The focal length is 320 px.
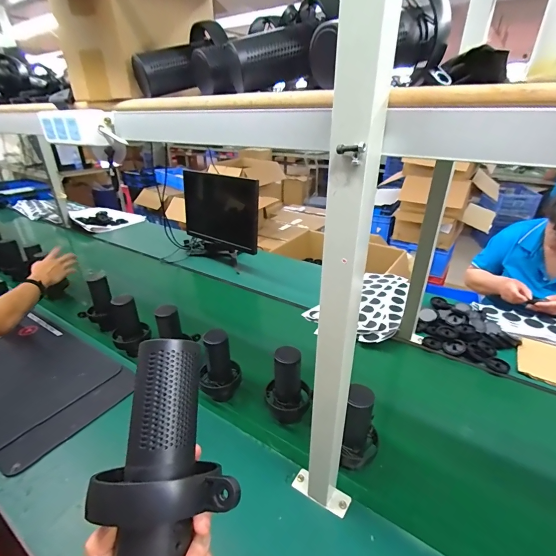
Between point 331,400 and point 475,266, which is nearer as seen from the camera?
point 331,400

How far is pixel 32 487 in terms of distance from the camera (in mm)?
554

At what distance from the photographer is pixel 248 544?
0.504 meters

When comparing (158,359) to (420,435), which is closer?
(158,359)

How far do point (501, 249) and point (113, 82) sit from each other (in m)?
1.230

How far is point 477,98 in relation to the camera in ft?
0.858

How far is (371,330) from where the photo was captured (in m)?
0.951

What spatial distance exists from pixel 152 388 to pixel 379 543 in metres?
0.470

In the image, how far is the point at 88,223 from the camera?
177.1 cm

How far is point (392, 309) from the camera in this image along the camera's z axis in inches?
42.46

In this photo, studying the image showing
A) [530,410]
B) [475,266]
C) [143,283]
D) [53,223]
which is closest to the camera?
[530,410]

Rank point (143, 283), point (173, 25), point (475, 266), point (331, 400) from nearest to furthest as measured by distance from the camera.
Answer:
point (331, 400)
point (173, 25)
point (475, 266)
point (143, 283)

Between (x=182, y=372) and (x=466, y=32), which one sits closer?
(x=182, y=372)

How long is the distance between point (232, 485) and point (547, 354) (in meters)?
0.982

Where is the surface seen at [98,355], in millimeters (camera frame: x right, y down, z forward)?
(-474, 207, 853)

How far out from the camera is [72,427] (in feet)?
2.155

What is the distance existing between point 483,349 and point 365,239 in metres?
0.736

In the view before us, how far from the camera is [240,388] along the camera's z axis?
78.2 centimetres

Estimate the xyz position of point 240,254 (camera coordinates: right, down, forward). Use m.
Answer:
(-0.171, -0.102, 1.478)

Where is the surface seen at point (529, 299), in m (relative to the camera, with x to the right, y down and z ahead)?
(0.758, 0.067, 0.966)

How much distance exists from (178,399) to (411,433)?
80.0cm

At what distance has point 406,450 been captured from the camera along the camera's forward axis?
32.78 inches

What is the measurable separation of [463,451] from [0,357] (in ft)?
3.893
